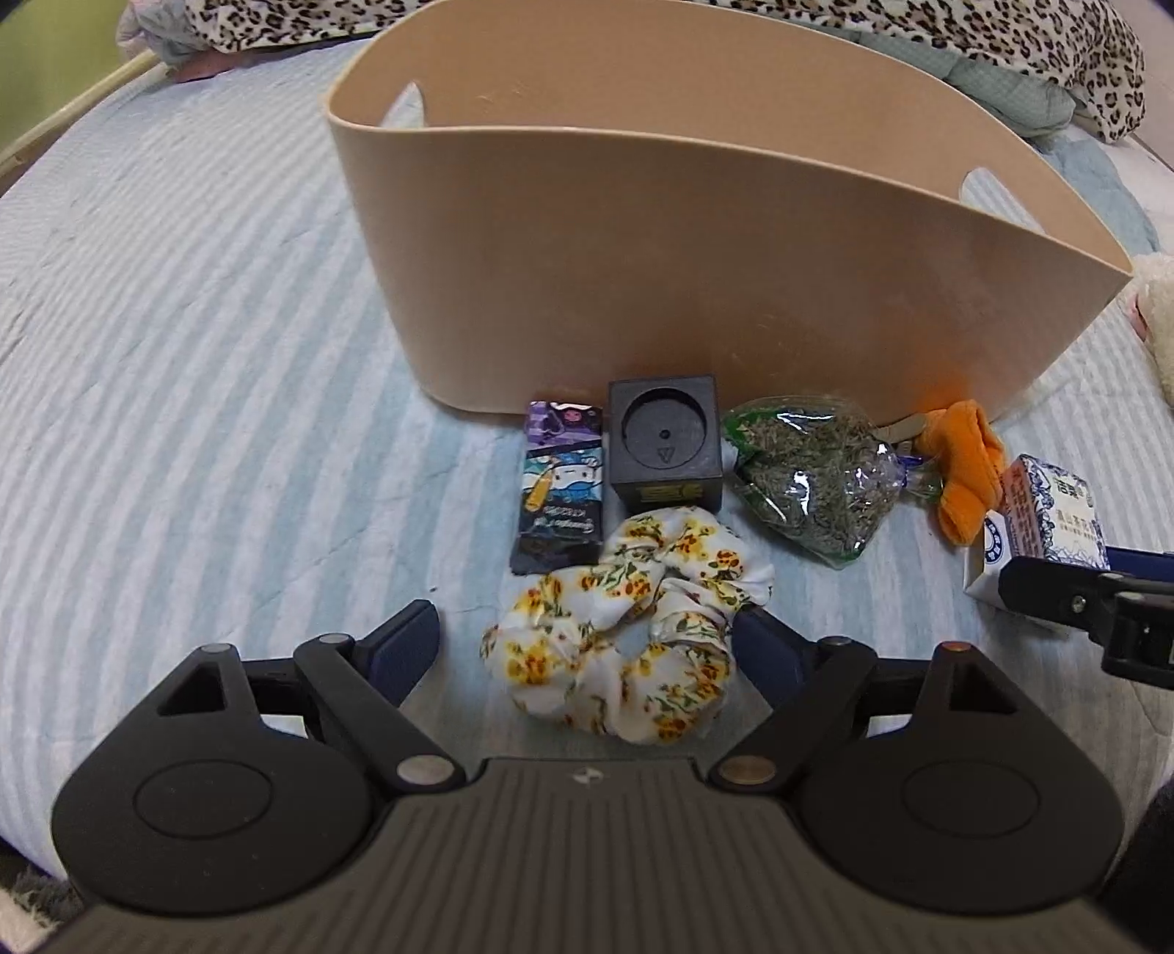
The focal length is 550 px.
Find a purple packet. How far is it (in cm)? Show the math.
Position in the image: (560, 483)
Opposite edges: (521, 485), (602, 496)
Size in the image = sqrt((602 - 521)^2 + (496 - 485)^2) = 82 px
Physical size ≈ 2.4 cm
Distance = focal length * physical size / size in the image = 550 * 2.4 / 82 = 16.1 cm
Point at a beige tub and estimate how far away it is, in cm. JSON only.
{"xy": [660, 243], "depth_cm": 11.9}
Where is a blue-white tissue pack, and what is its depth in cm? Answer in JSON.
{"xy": [1041, 521], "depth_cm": 14.4}
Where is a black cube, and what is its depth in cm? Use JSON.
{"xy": [664, 439], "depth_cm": 15.5}
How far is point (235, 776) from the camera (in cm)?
5.0
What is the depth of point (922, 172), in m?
0.245
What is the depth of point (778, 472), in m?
0.157
